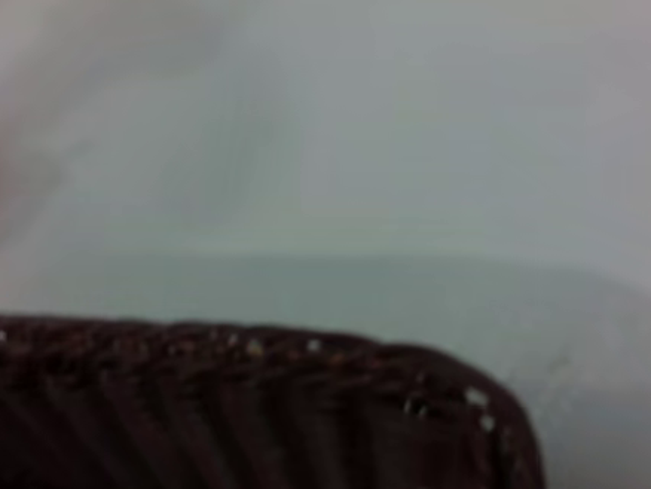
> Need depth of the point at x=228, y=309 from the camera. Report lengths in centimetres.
about 35.1 cm
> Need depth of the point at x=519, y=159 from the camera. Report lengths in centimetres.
about 35.2 cm
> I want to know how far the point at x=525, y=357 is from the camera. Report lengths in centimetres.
about 31.9 cm
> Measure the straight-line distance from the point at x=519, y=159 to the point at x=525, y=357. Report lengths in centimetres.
about 8.0 cm
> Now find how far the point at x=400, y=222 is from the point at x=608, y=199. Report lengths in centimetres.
about 7.7 cm
